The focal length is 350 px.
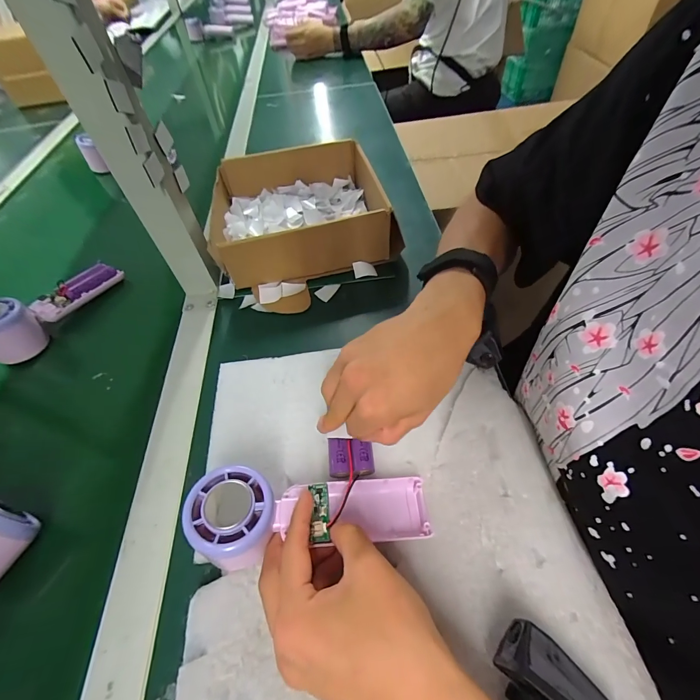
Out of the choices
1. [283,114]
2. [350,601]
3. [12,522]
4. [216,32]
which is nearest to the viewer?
[350,601]

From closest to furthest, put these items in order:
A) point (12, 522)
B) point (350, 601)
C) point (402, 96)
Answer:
1. point (350, 601)
2. point (12, 522)
3. point (402, 96)

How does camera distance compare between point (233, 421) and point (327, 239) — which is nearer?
point (233, 421)

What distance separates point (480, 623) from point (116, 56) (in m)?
0.499

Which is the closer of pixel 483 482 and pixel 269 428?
pixel 483 482

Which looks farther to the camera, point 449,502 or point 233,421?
point 233,421

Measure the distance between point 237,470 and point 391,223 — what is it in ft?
1.029

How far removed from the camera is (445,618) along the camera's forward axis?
22.7 cm

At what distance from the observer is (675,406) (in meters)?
0.176

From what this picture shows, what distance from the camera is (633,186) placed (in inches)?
7.40

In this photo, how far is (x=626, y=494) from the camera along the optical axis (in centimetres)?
19.6

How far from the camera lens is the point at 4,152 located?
0.977 meters

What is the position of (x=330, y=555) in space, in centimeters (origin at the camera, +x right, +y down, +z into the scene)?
(-1.3, 14.2, 24.3)

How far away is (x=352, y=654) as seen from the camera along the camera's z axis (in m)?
0.168

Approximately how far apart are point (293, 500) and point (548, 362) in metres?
0.205

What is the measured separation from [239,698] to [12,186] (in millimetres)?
888

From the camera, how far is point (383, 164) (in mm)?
608

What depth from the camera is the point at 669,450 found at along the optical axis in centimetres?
17.7

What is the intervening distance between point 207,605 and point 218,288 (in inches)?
13.16

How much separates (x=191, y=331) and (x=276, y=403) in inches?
5.81

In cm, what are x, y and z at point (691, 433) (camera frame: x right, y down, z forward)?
(16.4, 4.0, 16.9)

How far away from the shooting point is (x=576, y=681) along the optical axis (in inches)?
7.21

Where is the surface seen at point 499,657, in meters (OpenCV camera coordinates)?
(0.085, 0.175, 0.200)
